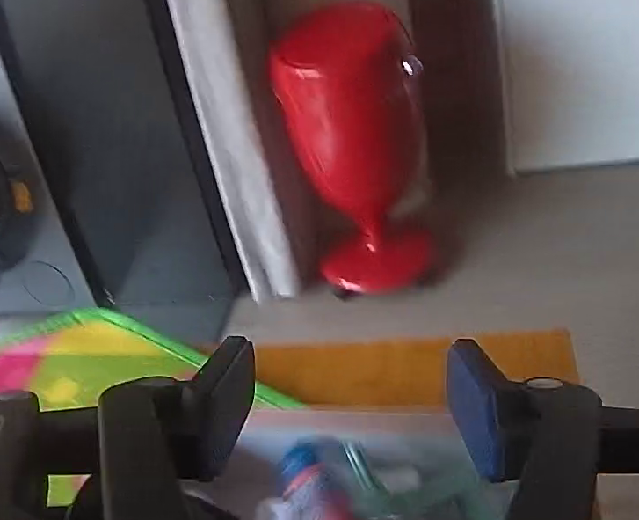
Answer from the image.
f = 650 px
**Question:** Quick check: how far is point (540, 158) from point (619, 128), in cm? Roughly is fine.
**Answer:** 22 centimetres

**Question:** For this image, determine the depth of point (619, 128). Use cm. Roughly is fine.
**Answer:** 153 centimetres

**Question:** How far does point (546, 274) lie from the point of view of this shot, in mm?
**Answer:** 1341 millimetres

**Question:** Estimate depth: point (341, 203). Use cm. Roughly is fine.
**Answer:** 126 centimetres

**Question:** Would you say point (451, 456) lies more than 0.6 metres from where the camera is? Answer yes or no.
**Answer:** No

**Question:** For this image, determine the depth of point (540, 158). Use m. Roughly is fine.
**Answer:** 1.62 metres

